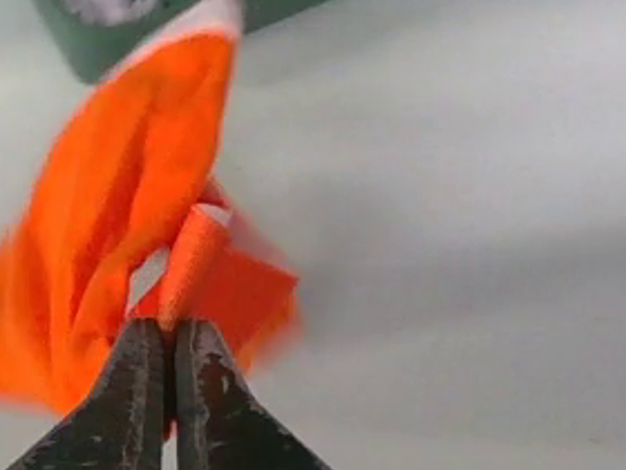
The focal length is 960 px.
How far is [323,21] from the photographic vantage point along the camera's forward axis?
0.604 meters

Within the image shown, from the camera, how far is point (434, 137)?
59.3cm

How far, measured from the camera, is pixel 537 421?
1.795ft

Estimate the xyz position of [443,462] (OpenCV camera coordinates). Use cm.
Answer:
(6.7, 12.1, 52.7)

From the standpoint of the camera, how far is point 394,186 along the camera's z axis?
57.6cm

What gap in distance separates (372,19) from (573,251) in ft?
0.610

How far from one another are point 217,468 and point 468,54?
557 mm

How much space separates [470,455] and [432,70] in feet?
0.763

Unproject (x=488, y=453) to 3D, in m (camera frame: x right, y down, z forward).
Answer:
(0.091, 0.117, 0.535)

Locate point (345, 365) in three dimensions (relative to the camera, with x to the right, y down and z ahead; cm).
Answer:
(1.5, 7.1, 53.3)

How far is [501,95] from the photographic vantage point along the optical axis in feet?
2.012

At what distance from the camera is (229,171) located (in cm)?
55.6

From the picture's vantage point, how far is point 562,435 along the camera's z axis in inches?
21.57

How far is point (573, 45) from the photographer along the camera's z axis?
0.638 meters

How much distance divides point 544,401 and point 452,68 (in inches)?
8.19

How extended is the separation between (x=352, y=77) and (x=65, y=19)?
0.616 feet

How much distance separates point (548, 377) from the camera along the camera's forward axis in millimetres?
558
